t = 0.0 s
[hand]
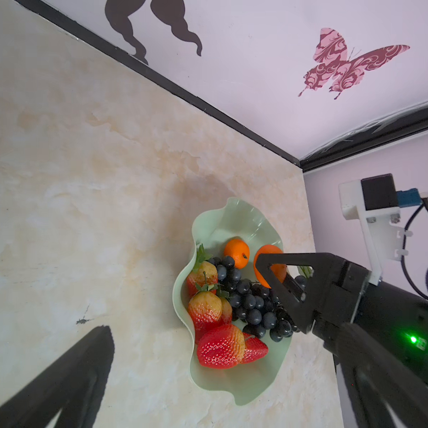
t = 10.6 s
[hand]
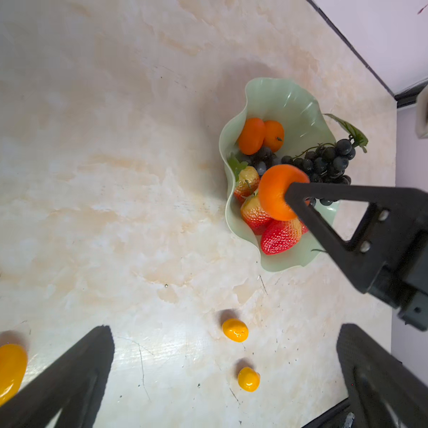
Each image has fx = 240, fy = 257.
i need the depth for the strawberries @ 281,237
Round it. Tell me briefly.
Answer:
Somewhere near 29 centimeters.
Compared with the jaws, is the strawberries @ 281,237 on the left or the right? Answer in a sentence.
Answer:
It's right for the strawberries @ 281,237.
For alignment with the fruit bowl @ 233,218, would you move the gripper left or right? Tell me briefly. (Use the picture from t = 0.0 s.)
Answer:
Right for the fruit bowl @ 233,218.
